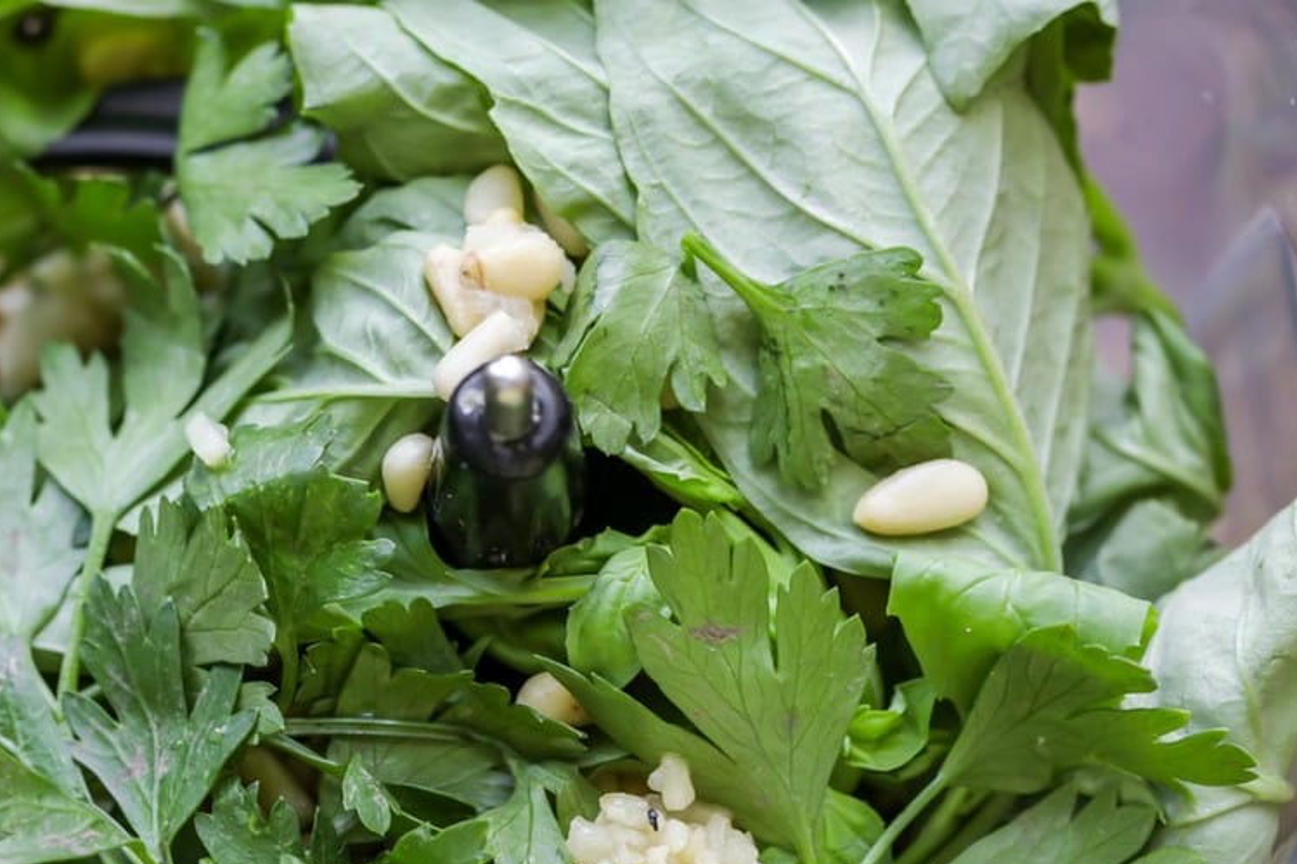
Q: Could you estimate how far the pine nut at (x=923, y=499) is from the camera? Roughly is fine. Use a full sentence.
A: Seen from the camera, the pine nut at (x=923, y=499) lies at a depth of 27 cm.
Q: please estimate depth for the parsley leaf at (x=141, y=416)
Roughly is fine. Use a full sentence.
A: The parsley leaf at (x=141, y=416) sits 29 cm from the camera.
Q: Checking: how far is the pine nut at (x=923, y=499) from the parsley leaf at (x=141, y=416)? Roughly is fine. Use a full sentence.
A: Between the pine nut at (x=923, y=499) and the parsley leaf at (x=141, y=416), the distance is 7 cm.
